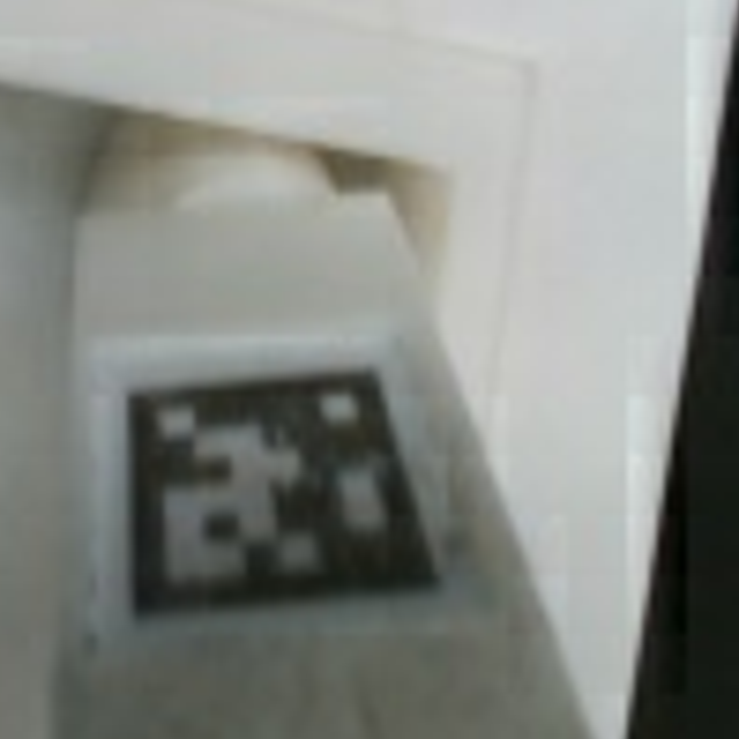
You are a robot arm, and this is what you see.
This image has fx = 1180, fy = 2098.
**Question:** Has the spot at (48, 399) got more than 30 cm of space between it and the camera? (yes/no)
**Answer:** No.

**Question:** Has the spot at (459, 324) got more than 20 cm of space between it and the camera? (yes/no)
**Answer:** No.

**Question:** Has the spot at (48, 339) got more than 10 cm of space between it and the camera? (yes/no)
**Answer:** Yes.

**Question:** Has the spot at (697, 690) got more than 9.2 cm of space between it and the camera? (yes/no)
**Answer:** Yes.

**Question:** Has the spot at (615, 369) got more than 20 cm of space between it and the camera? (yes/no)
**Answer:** No.

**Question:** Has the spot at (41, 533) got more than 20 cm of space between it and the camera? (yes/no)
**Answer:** No.

